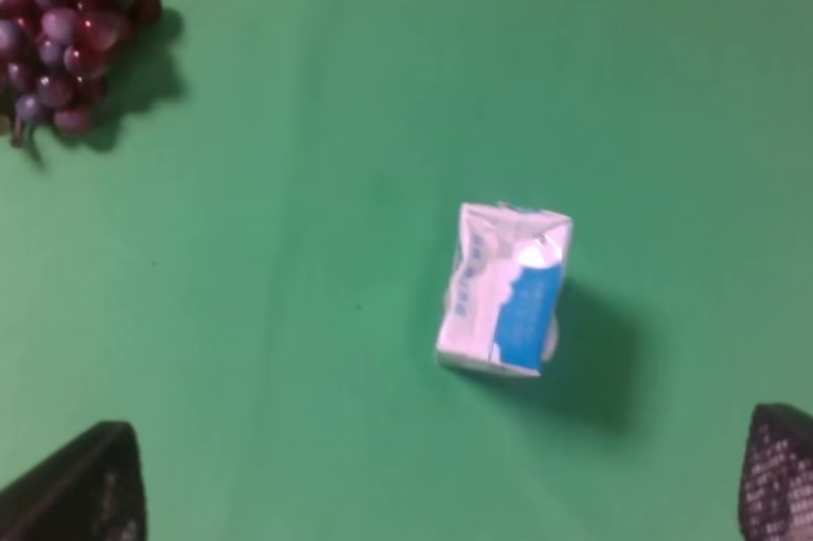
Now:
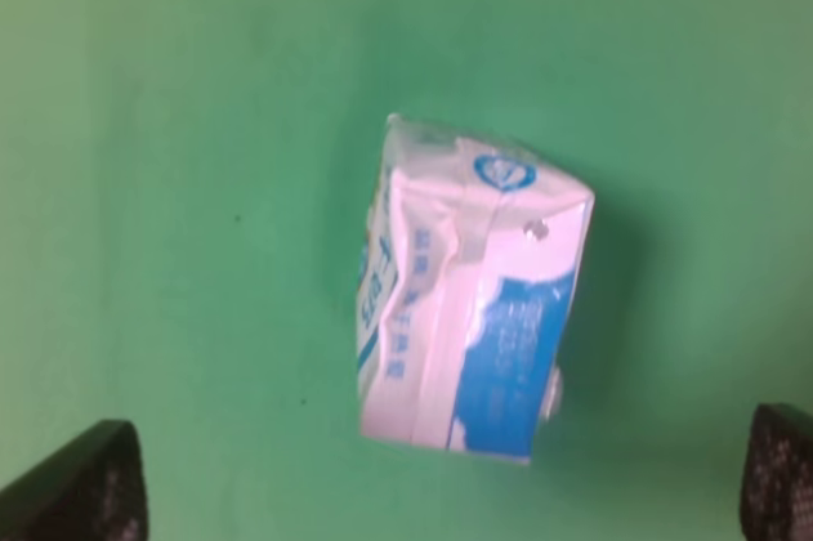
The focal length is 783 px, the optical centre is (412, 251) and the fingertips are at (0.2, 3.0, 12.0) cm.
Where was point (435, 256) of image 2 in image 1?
[484, 252]
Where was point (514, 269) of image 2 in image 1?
[528, 262]
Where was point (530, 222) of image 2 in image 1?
[536, 233]
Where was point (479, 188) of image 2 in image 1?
[509, 213]
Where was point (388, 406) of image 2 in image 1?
[455, 331]
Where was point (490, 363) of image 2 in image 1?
[514, 313]
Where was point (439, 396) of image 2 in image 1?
[485, 328]
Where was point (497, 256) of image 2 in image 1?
[519, 255]
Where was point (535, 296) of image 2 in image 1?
[540, 277]
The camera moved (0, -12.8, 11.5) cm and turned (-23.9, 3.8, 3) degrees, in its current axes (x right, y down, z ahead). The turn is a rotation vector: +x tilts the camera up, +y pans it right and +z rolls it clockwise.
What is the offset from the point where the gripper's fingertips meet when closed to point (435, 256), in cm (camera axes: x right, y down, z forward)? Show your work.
Match in image 1: (484, 252)
Lens distortion: small
With the camera's turn undone = (484, 252) rotated by (23.9, -3.8, -3) degrees = (426, -97)
Disparity in y = -97 − 256 = -353 px
Pixels from centre = -97 − 251 = -348 px
Depth = (focal length × move down − pixels from centre × move ahead) ÷ disparity = (783 × (-12.8) − (-348) × 11.5) ÷ (-353) = (-10022.4 − (-4002)) ÷ (-353) = -6020.4 ÷ (-353) = 17.1 cm
Right of the camera = (x − centre x) × depth ÷ focal length = (435 − 412) × 17.1 ÷ 783 = 0.5 cm
Down from the camera = (y − centre y) × depth ÷ focal length = (256 − 251) × 17.1 ÷ 783 = 0.1 cm
Offset = (right, down, depth) − fingertips = (0.5, 0.1, 17.1) − (0.2, 3.0, 12.0) = (0.3, -2.9, 5.1) cm
Would the fingertips close on that exact spot? no
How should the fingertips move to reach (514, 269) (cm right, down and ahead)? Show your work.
Match in image 1: (528, 262)
Lens distortion: small
With the camera's turn undone = (528, 262) rotated by (23.9, -3.8, -3) degrees = (474, -87)
Disparity in y = -87 − 269 = -356 px
Pixels from centre = -87 − 251 = -338 px
Depth = (focal length × move down − pixels from centre × move ahead) ÷ disparity = (783 × (-12.8) − (-338) × 11.5) ÷ (-356) = (-10022.4 − (-3887)) ÷ (-356) = -6135.4 ÷ (-356) = 17.2 cm
Right of the camera = (x − centre x) × depth ÷ focal length = (514 − 412) × 17.2 ÷ 783 = 2.2 cm
Down from the camera = (y − centre y) × depth ÷ focal length = (269 − 251) × 17.2 ÷ 783 = 0.4 cm
Offset = (right, down, depth) − fingertips = (2.2, 0.4, 17.2) − (0.2, 3.0, 12.0) = (2.0, -2.6, 5.2) cm
Would the fingertips close on that exact spot? no
